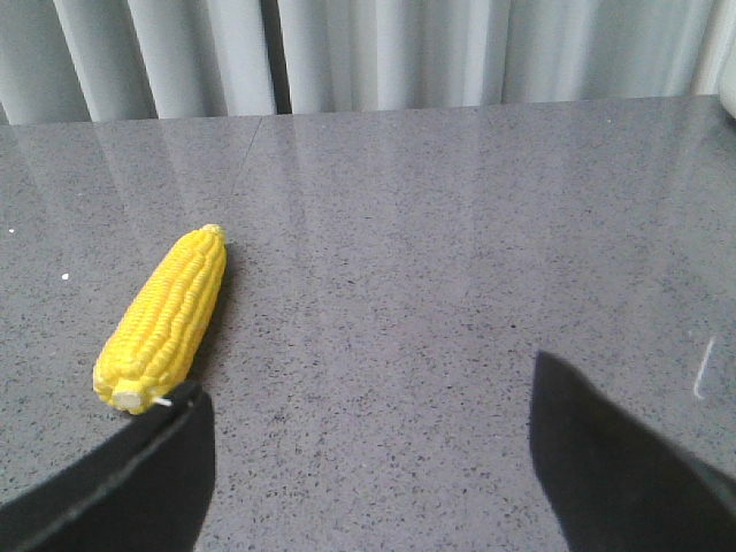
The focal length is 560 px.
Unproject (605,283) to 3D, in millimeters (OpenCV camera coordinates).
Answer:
(178, 15, 421)

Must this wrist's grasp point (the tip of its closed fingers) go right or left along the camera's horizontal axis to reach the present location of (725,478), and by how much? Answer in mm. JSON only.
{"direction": "right", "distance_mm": 44}

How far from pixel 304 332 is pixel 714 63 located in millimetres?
633

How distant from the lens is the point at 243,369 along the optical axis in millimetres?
365

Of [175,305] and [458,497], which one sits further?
[175,305]

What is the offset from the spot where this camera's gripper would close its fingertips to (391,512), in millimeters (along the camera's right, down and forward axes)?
(11, 92, 166)

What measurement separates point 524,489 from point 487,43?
0.539 m

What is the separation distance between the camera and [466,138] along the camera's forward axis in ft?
2.116

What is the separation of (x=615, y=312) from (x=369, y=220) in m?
0.217

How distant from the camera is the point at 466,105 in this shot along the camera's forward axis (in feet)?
2.377

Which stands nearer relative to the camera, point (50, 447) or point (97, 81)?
point (50, 447)

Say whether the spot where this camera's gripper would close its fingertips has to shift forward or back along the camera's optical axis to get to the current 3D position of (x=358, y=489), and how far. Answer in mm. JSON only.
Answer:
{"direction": "forward", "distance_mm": 176}

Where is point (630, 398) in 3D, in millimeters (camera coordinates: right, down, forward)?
(156, 79, 333)

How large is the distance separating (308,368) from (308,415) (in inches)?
1.50

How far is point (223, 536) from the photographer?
0.276 metres

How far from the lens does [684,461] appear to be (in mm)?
78

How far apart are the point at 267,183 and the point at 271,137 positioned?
117 mm

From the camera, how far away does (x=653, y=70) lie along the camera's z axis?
718mm

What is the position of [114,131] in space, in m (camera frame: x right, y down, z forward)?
(-0.307, -0.161, 0.702)

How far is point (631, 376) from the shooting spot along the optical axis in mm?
346

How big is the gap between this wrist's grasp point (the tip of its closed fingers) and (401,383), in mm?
237

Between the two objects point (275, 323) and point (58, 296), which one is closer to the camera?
point (275, 323)

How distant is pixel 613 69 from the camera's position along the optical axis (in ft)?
2.360

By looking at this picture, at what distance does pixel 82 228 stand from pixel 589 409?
51.8cm

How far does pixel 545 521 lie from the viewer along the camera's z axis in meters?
0.275

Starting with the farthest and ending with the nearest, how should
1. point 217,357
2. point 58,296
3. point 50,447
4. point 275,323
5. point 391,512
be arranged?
point 58,296
point 275,323
point 217,357
point 50,447
point 391,512

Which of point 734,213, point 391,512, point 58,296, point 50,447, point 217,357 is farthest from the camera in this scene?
point 734,213
